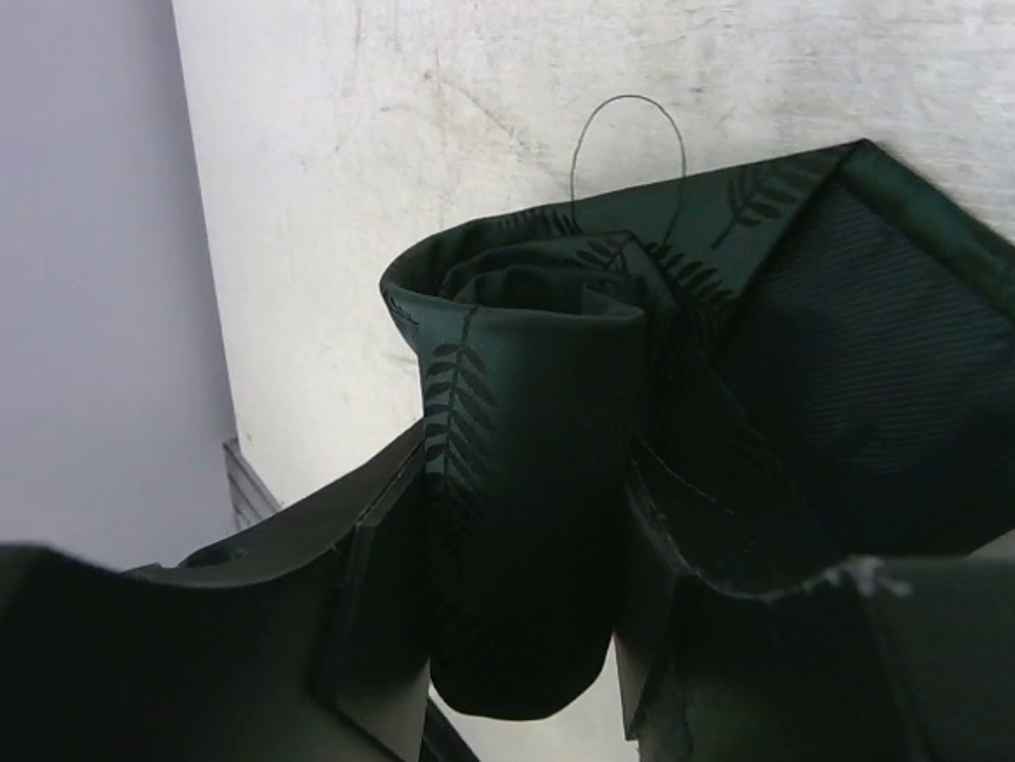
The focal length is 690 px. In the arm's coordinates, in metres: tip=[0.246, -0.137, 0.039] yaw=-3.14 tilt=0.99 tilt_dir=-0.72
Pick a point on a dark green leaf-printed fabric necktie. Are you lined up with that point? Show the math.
Dark green leaf-printed fabric necktie: at (845, 372)
Where the gripper would land if lowered straight down: (625, 399)
Offset right in the picture ≈ 0.054 m
Offset up in the picture ≈ 0.022 m
Picture right, in the arm's axes = (cos(yaw), sin(yaw)) = (cos(-3.14), sin(-3.14)) = (-1.000, -0.002)
Picture up, in the arm's axes = (-sin(yaw), cos(yaw)) = (0.002, -1.000)
Move = offset right × picture right + offset up × picture up = 0.054 × (-1.000, -0.002) + 0.022 × (0.002, -1.000) = (-0.054, -0.022) m
Target = tip + move = (0.246, -0.137) + (-0.054, -0.022) = (0.192, -0.159) m
Length of the move = √((-0.054)² + (-0.022)²) = 0.058 m
Lined up (within 0.02 m)? 0.058 ≥ 0.02, so no
